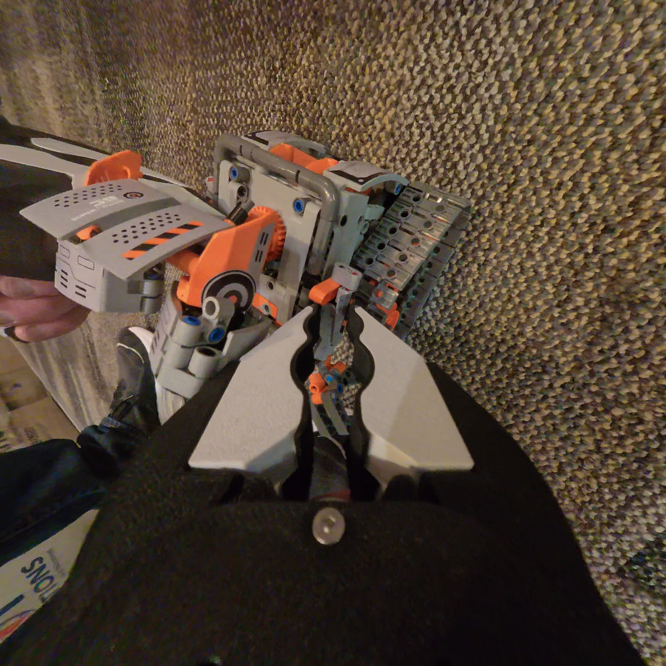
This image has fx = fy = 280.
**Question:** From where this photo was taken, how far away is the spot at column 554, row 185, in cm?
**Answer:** 16.6

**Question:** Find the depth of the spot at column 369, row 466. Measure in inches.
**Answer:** 3.0

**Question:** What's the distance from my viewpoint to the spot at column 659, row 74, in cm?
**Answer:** 13.4

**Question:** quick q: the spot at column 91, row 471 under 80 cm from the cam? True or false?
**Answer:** True.

